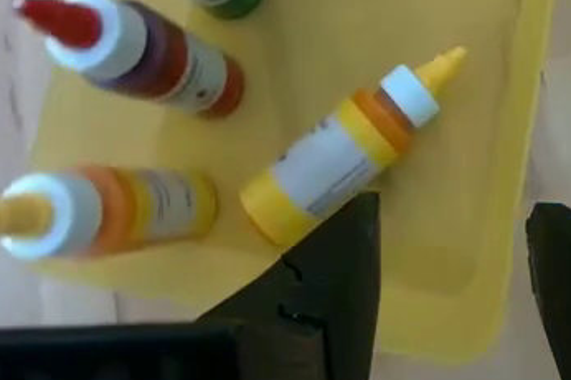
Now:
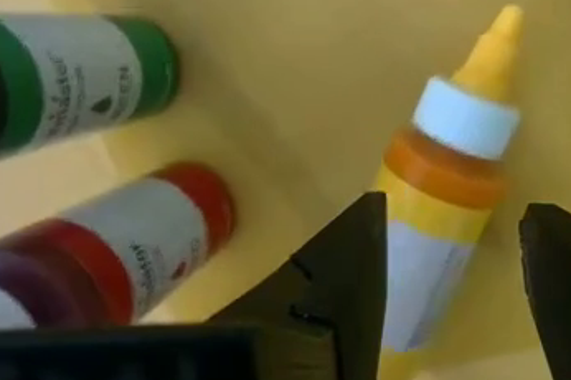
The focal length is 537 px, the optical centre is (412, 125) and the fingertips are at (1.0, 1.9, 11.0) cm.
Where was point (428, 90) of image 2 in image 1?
[396, 70]
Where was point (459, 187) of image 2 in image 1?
[393, 131]
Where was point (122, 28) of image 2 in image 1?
out of view
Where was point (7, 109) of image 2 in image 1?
out of view
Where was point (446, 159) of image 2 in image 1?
[392, 112]
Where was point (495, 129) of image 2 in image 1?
[425, 110]
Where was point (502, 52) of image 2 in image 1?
[445, 69]
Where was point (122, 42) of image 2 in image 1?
out of view
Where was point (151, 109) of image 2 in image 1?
[230, 12]
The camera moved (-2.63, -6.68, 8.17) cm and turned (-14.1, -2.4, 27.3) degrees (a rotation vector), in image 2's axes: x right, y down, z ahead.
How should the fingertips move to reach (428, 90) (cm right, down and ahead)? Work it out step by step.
Same point in image 1: (396, 70)
Lens distortion: small
Without the rotation = (396, 70) rotated by (14.1, 2.4, -27.3) degrees = (361, -55)
Shift in y = -55 − 90 = -145 px
Pixels from centre = -55 − 125 = -180 px
Depth = (focal length × move down − pixels from centre × move ahead) ÷ shift = (537 × (-6.68) − (-180) × 8.17) ÷ (-145) = (-3587.16 − (-1470.6)) ÷ (-145) = -2116.56 ÷ (-145) = 14.6 cm
Right of the camera = (x − centre x) × depth ÷ focal length = (428 − 412) × 14.6 ÷ 537 = 0.4 cm
Down from the camera = (y − centre y) × depth ÷ focal length = (90 − 125) × 14.6 ÷ 537 = -1.0 cm
From the fingertips = (right, down, depth) − fingertips = (0.4, -1.0, 14.6) − (1.0, 1.9, 11.0) = (-0.6, -2.9, 3.6) cm
Between the fingers? no
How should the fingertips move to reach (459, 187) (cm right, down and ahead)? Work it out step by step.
Same point in image 1: (393, 131)
Lens distortion: small
Without the rotation = (393, 131) rotated by (14.1, 2.4, -27.3) degrees = (388, 5)
Shift in y = 5 − 187 = -182 px
Pixels from centre = 5 − 125 = -120 px
Depth = (focal length × move down − pixels from centre × move ahead) ÷ shift = (537 × (-6.68) − (-120) × 8.17) ÷ (-182) = (-3587.16 − (-980.4)) ÷ (-182) = -2606.76 ÷ (-182) = 14.3 cm
Right of the camera = (x − centre x) × depth ÷ focal length = (459 − 412) × 14.3 ÷ 537 = 1.3 cm
Down from the camera = (y − centre y) × depth ÷ focal length = (187 − 125) × 14.3 ÷ 537 = 1.7 cm
From the fingertips = (right, down, depth) − fingertips = (1.3, 1.7, 14.3) − (1.0, 1.9, 11.0) = (0.3, -0.2, 3.3) cm
Between the fingers? no
